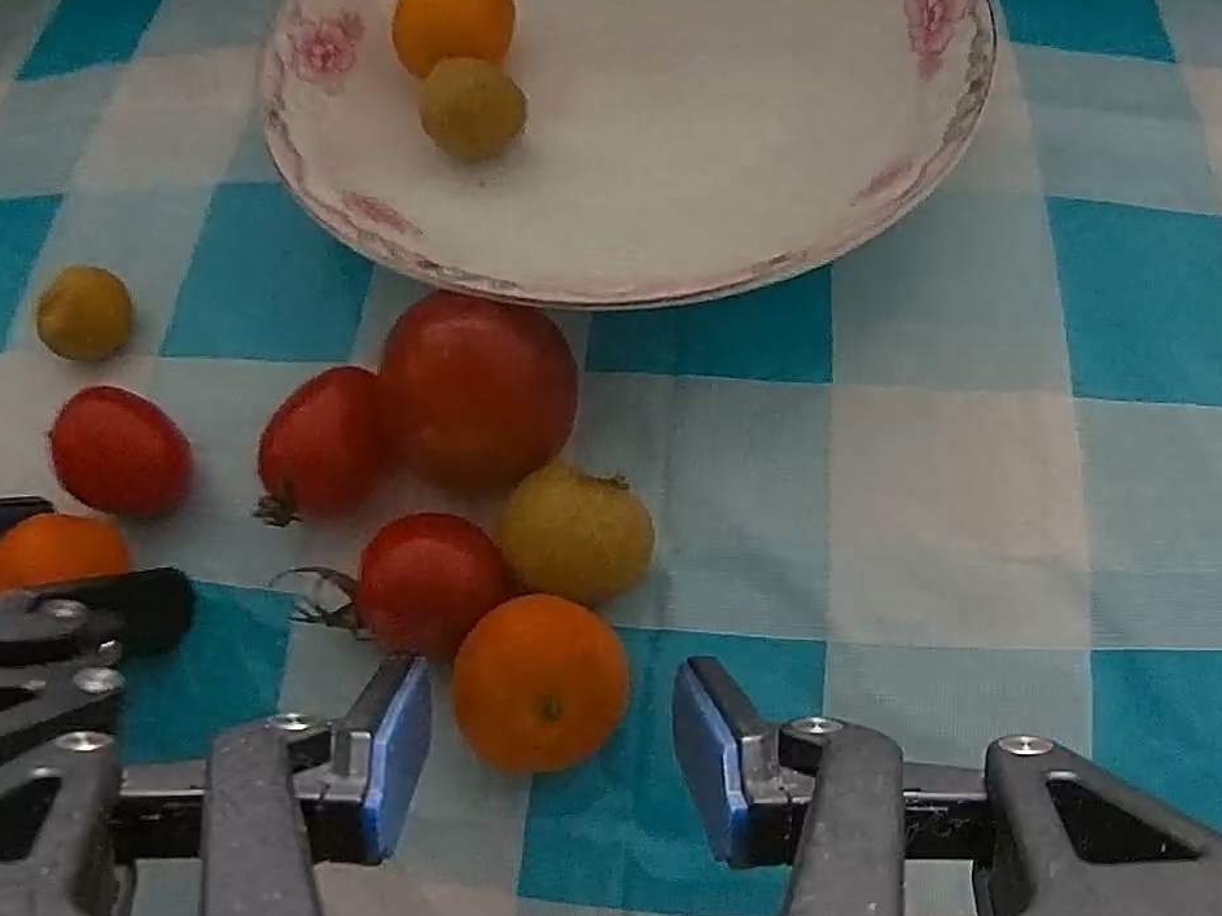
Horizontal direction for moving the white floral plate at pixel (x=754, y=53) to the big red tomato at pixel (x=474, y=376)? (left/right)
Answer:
left
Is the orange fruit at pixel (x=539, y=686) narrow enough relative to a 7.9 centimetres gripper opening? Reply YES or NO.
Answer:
YES
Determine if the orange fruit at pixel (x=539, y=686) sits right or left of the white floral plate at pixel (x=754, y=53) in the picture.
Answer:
left
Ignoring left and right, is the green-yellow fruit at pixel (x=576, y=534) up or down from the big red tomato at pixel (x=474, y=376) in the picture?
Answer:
down
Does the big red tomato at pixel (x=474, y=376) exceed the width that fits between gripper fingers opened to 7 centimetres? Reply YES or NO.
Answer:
NO
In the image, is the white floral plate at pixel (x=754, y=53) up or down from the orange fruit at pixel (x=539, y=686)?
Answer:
up
